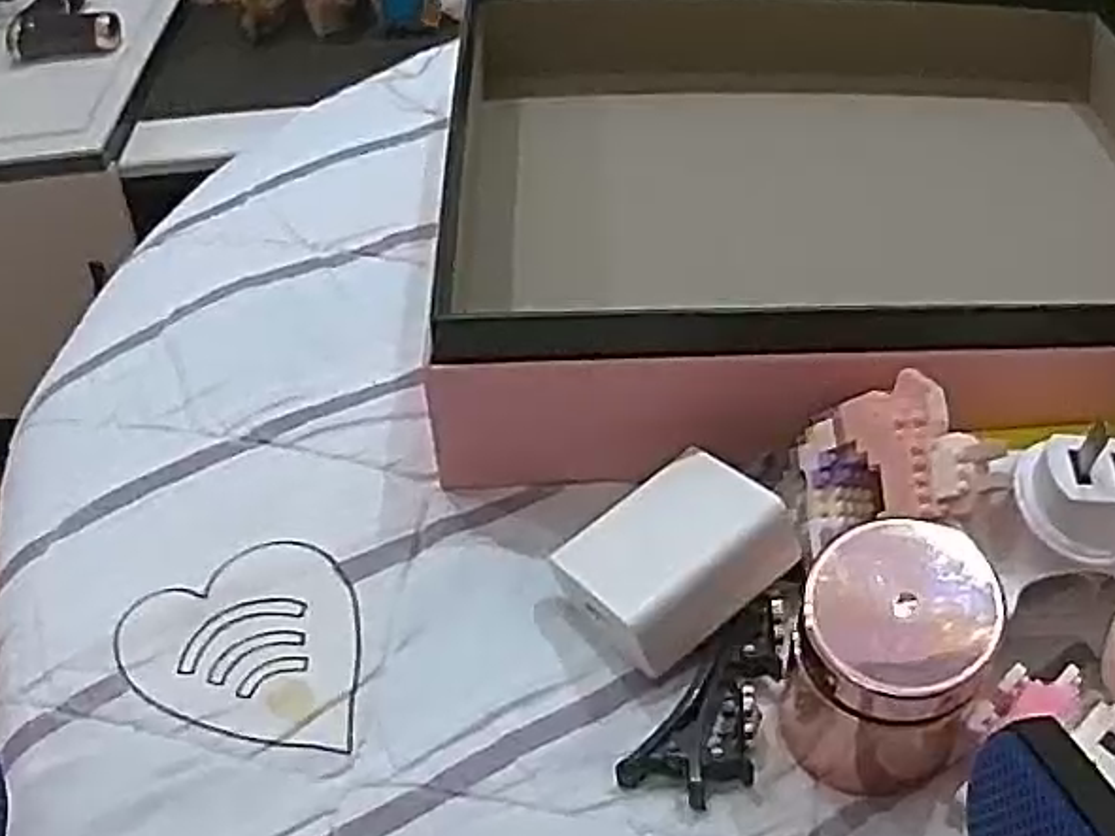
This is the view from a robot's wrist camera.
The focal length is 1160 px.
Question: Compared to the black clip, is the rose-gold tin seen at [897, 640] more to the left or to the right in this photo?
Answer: right

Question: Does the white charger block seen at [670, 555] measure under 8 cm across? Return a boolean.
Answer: True

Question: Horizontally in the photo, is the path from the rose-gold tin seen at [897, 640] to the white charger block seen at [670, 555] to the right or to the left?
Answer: left

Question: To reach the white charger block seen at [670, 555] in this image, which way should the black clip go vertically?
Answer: up

